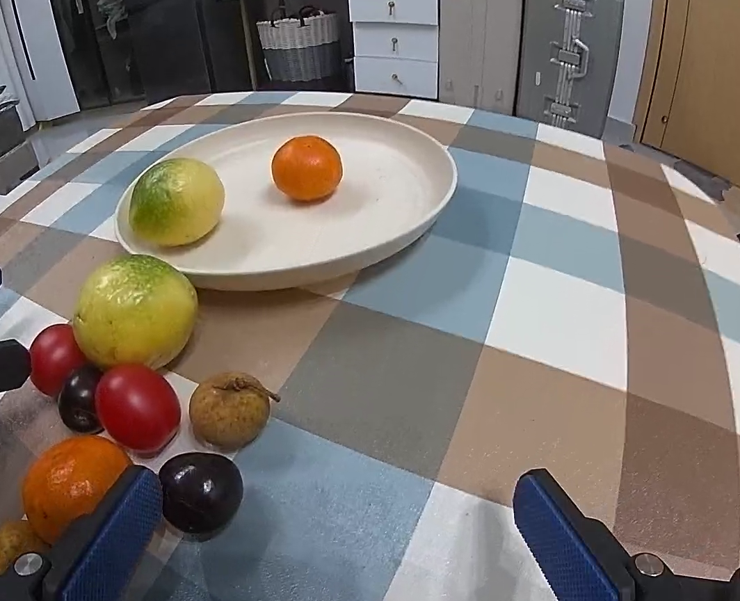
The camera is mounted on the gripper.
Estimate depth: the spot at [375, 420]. 14.5cm
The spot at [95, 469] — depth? 9.6cm
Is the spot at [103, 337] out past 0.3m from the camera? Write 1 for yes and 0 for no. 0
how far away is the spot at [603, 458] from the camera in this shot 13.1cm
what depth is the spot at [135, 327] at 13.3cm
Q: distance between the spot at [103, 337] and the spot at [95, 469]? 5.1cm
